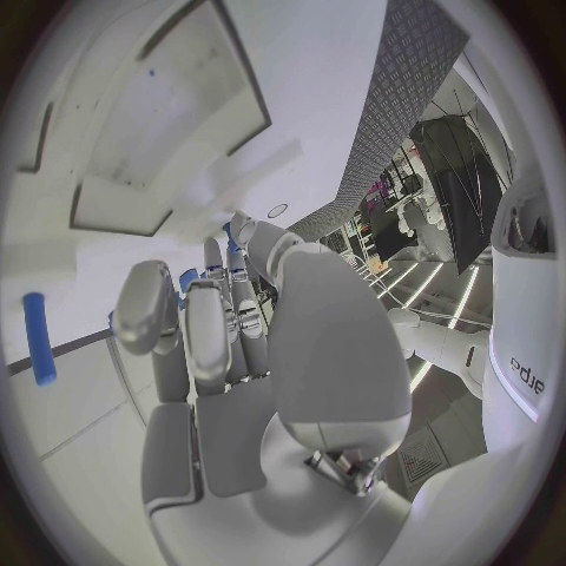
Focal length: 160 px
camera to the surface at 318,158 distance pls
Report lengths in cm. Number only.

11.1

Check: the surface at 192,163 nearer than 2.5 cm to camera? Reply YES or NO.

NO

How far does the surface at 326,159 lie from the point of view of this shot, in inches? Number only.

4.6

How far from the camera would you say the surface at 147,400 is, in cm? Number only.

71.3

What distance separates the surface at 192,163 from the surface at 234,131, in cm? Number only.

1.8

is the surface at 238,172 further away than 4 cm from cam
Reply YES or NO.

YES

